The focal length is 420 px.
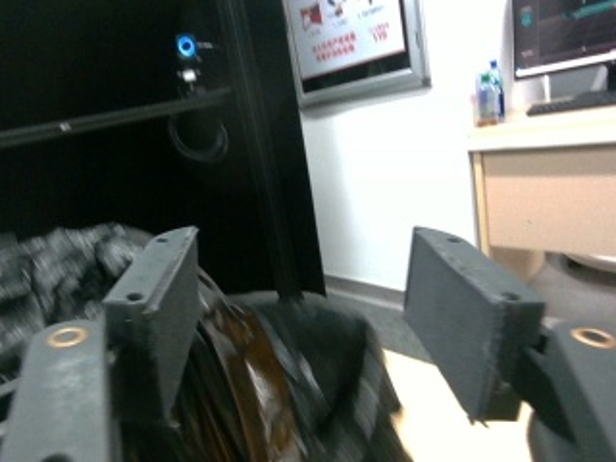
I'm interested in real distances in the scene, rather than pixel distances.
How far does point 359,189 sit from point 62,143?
1174 mm

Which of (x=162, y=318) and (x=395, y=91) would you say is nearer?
(x=162, y=318)

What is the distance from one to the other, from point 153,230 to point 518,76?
5.025 feet

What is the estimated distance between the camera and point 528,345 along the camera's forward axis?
76 millimetres

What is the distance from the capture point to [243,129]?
1.696 m

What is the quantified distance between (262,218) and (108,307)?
1.741m

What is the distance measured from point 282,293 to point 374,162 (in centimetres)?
70.0

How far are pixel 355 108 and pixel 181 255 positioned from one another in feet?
5.687

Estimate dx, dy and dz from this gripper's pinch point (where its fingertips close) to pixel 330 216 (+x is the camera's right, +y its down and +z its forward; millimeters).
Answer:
(102, -76, 1926)

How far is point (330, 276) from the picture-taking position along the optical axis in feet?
7.096

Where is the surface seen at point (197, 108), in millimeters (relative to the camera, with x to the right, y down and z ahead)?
(-436, -480, 1605)

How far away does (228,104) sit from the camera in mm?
1691

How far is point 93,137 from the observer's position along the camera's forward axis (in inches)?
53.45

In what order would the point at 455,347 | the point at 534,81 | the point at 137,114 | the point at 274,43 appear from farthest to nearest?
the point at 534,81, the point at 274,43, the point at 137,114, the point at 455,347

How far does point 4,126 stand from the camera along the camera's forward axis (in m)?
1.125

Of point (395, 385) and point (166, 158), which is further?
point (166, 158)

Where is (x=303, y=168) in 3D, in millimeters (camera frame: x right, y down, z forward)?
(-24, -250, 1679)

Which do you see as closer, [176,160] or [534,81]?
[176,160]

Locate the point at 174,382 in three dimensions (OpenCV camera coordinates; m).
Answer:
(-0.027, 0.031, 0.083)

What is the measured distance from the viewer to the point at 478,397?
8.1 cm

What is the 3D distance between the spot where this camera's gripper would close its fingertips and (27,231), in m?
1.422

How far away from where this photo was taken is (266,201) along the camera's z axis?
1.748 m

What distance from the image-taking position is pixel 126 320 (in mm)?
70

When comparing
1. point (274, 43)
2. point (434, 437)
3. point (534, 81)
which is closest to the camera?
point (434, 437)

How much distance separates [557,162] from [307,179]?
83.5 cm

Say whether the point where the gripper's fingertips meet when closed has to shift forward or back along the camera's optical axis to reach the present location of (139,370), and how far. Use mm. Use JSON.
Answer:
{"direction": "back", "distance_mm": 40}

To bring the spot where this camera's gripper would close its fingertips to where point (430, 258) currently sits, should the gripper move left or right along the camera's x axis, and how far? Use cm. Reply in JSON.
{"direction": "right", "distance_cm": 2.9}
